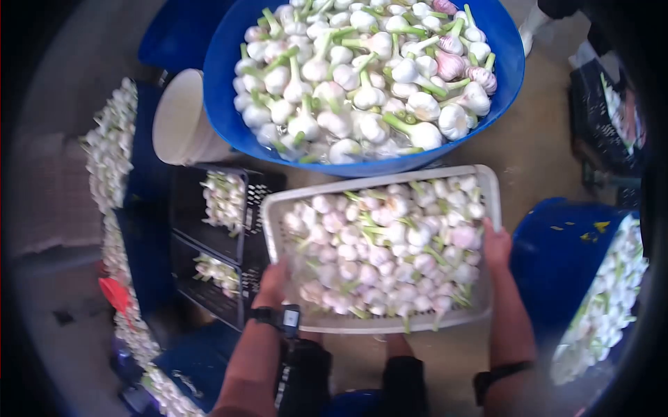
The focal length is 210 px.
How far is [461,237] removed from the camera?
15.61 inches

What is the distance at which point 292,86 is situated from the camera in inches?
13.79

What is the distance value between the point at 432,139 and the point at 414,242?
210mm

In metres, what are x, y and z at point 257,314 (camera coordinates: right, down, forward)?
(-0.140, 0.197, 0.357)

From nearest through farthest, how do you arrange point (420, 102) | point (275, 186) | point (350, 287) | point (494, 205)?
1. point (420, 102)
2. point (494, 205)
3. point (350, 287)
4. point (275, 186)

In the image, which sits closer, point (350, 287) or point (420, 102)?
point (420, 102)

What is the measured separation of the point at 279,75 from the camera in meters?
0.36

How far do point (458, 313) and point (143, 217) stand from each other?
1.25 meters

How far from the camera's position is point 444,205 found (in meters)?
0.45

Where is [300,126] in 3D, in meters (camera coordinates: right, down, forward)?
(-0.053, -0.149, 0.355)

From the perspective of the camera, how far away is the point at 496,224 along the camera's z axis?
343mm

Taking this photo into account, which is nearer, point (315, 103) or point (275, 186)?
point (315, 103)

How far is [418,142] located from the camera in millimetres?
324

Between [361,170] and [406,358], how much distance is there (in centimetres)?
56.8

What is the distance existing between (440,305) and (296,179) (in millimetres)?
622

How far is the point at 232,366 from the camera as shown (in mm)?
257

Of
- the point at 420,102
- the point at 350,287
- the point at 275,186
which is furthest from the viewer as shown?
the point at 275,186

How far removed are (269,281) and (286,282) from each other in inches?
3.82

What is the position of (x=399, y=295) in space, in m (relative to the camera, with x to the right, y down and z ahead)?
(0.170, 0.210, 0.481)

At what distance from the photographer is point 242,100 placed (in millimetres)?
395

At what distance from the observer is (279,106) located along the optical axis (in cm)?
37.6

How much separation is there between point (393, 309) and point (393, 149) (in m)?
0.37

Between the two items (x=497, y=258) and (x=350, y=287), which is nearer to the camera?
(x=497, y=258)
